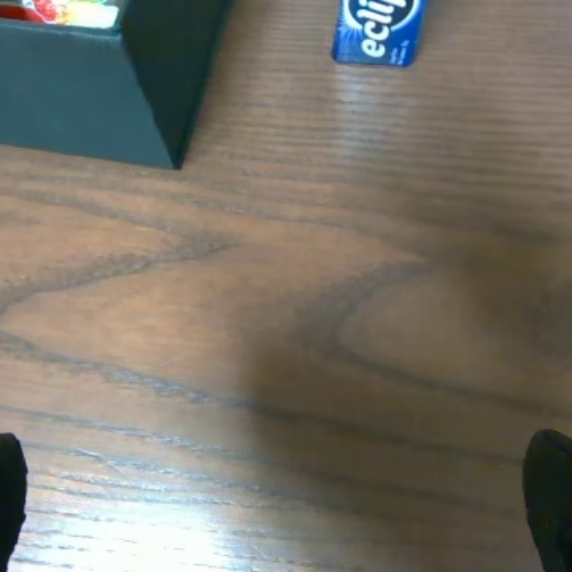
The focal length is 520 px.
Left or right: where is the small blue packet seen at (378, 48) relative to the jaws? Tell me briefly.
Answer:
Right, I think.
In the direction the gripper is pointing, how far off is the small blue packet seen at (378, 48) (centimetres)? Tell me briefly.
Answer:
18.5 centimeters or so.
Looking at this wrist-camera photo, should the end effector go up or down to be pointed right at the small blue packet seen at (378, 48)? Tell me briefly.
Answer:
Up from the camera's view.
